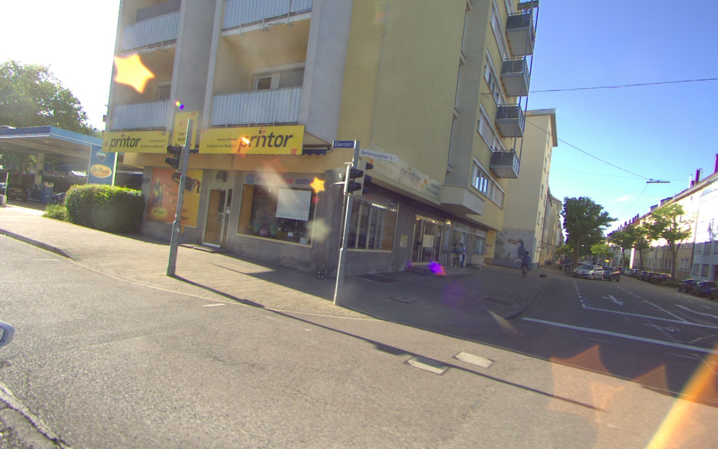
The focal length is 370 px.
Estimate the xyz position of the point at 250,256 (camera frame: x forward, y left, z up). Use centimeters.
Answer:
(1274, 380, -73)

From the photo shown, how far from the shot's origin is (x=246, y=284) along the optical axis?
8.84m

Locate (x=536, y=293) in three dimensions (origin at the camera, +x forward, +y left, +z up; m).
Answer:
(16.79, -7.99, -2.57)

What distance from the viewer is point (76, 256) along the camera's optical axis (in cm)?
937

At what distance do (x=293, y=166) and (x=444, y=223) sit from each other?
12.0 metres

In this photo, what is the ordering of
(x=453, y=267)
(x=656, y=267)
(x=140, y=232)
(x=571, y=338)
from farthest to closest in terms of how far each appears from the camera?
(x=656, y=267) → (x=453, y=267) → (x=140, y=232) → (x=571, y=338)

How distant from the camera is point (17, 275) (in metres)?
6.58

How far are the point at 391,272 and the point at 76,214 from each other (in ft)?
47.0

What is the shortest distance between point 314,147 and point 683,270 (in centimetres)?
6522

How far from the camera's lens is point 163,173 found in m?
15.4

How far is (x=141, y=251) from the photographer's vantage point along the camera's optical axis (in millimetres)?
10952

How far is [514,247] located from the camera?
124 feet

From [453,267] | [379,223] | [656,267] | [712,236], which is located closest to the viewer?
[379,223]

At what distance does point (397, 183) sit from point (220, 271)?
20.3ft

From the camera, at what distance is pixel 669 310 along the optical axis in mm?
15822

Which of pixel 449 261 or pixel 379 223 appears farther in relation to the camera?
pixel 449 261

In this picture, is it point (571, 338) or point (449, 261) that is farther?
point (449, 261)

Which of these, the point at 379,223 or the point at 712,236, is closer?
the point at 379,223

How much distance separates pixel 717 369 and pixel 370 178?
28.1 feet

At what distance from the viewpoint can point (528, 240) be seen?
37.2 m

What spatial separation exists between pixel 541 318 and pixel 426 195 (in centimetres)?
632

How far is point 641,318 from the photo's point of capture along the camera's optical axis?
41.8ft

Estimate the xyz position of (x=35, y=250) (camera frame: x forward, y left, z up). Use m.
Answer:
(9.65, 8.50, -0.40)
